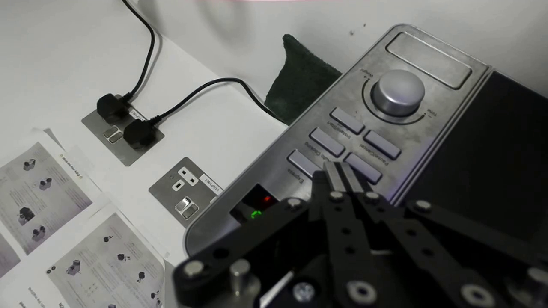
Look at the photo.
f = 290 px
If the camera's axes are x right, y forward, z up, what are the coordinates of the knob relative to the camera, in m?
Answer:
(0.085, 0.192, 0.041)
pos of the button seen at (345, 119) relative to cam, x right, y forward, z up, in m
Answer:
(0.050, 0.193, 0.023)
